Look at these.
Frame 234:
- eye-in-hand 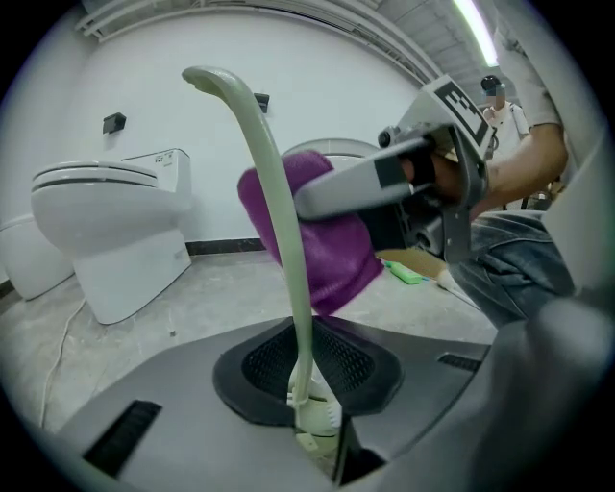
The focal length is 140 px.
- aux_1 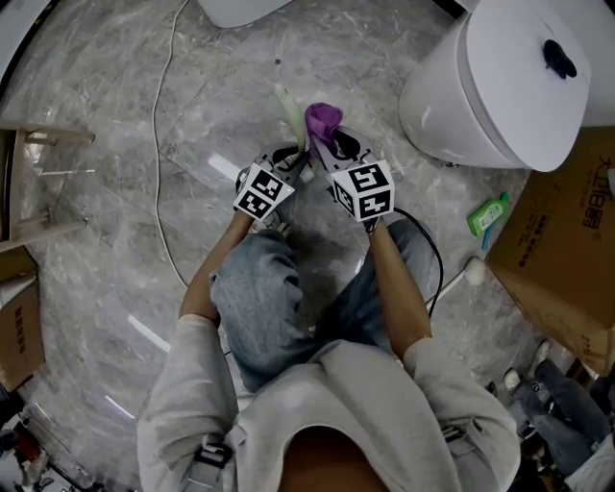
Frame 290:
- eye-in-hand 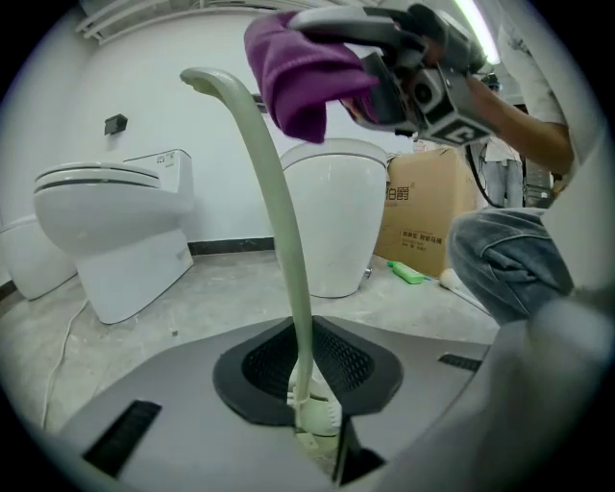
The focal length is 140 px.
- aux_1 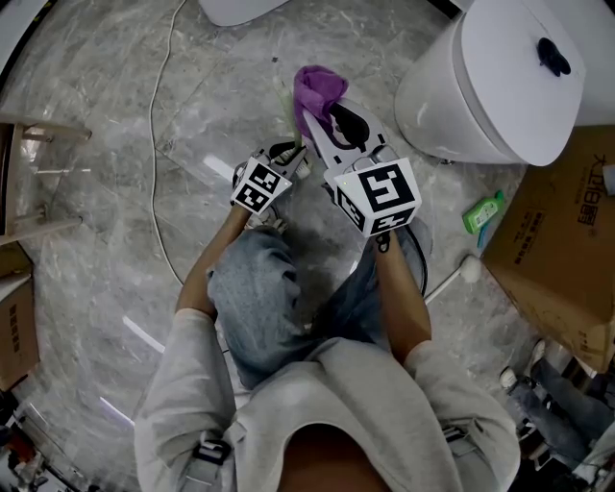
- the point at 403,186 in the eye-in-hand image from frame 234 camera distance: 7.9 centimetres
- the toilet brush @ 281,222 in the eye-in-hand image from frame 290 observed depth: 7.9 centimetres
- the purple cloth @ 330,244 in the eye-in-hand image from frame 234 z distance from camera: 10.4 centimetres
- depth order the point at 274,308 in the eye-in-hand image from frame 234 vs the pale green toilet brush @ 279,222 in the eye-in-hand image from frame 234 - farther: the point at 274,308 in the eye-in-hand image from frame 234
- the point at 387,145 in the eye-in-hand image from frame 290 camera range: 115.2 centimetres
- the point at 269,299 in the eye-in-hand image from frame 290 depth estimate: 45.9 centimetres
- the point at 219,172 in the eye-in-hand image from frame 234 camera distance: 80.5 centimetres
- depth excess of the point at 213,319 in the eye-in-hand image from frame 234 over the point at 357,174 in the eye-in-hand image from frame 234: 26.1 centimetres
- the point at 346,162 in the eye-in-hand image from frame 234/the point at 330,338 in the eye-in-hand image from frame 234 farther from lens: the point at 346,162 in the eye-in-hand image from frame 234
